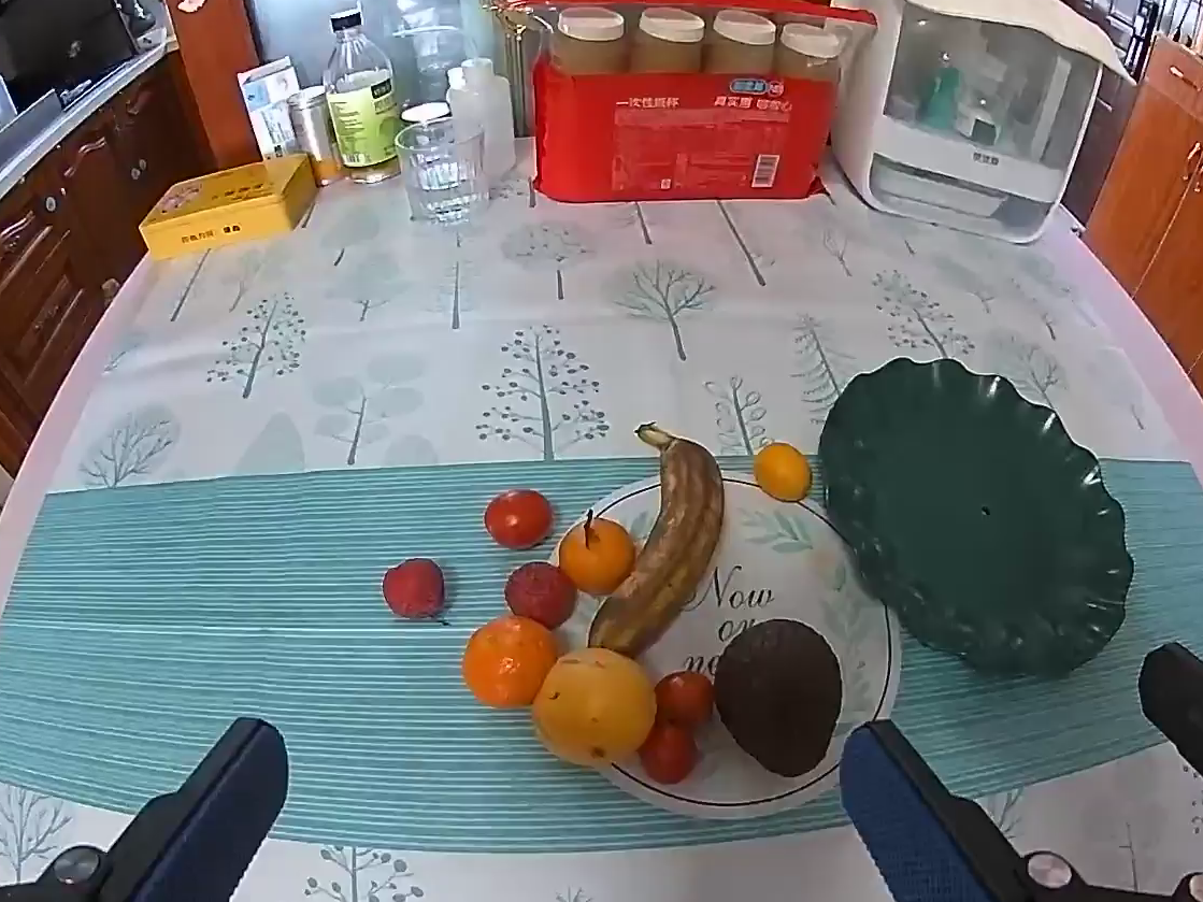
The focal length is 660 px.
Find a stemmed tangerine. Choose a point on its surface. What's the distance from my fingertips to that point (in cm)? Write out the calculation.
Where the fingertips would meet: at (555, 710), depth ≈ 13.1 cm
Stemmed tangerine: at (596, 555), depth ≈ 33.7 cm
Ahead = object depth − fingertip depth = 33.7 − 13.1 = 20.6 cm
Right of the fingertips ≈ 2.1 cm
Down from the fingertips ≈ -2.6 cm
Total distance = √(ahead² + right² + down²) = √(20.6² + 2.1² + (-2.6)²) = 20.9 cm
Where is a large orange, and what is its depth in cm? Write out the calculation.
Position in the image: (596, 705)
Edge pixels: (543, 682), (649, 735)
Span in the image = √((649 − 543)² + (735 − 682)²) = 119 px
Physical span ≈ 5.2 cm
Depth = focal length × physical span ÷ span in the image = 660 × 5.2 ÷ 119 = 28.8 cm
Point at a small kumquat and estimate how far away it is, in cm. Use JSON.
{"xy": [782, 472], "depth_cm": 37.0}
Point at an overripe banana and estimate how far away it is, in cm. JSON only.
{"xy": [674, 547], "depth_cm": 33.5}
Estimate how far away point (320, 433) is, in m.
0.431
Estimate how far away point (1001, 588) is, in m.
0.339
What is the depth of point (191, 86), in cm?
56.4
